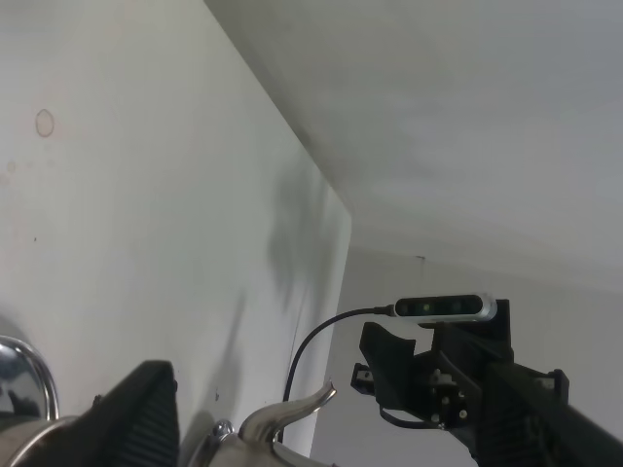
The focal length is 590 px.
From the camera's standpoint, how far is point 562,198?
0.661 m

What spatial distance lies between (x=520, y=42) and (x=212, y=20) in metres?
0.206

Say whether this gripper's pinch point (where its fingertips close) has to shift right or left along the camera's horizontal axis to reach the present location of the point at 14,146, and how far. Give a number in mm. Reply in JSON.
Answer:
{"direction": "left", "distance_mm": 116}

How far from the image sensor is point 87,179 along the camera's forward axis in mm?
270

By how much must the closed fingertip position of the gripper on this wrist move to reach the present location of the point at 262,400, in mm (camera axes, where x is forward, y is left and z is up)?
(501, 61, -142)

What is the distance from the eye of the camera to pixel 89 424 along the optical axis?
0.092m

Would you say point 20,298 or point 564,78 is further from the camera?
point 564,78

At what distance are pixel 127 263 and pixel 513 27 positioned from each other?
0.282 m

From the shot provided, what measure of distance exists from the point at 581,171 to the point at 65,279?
0.500 metres

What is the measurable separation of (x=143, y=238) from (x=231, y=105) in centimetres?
14.6

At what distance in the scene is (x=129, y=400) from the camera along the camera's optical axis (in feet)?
0.327

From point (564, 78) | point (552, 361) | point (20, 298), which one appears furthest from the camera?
point (552, 361)

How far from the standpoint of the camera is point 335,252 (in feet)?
2.921

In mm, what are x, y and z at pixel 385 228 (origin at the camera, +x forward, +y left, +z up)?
(887, -103, 13)

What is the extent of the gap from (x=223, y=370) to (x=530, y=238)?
1.628ft

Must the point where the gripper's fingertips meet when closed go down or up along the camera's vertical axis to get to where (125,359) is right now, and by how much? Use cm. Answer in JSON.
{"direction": "down", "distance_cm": 3.6}

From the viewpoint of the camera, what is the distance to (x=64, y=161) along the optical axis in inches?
9.97

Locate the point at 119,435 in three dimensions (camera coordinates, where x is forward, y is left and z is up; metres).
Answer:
(0.090, 0.030, -0.030)

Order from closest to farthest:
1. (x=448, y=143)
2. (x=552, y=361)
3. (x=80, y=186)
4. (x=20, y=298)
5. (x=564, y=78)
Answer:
(x=20, y=298)
(x=80, y=186)
(x=564, y=78)
(x=448, y=143)
(x=552, y=361)

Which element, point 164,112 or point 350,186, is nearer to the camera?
point 164,112

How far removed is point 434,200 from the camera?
0.739 m

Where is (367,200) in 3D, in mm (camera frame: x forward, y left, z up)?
(789, -67, 48)

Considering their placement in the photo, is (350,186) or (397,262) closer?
(350,186)

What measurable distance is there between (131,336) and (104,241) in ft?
0.202

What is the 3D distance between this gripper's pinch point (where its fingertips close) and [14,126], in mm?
167

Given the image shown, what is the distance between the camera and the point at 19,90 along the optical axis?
222 millimetres

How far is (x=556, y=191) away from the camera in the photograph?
64.4cm
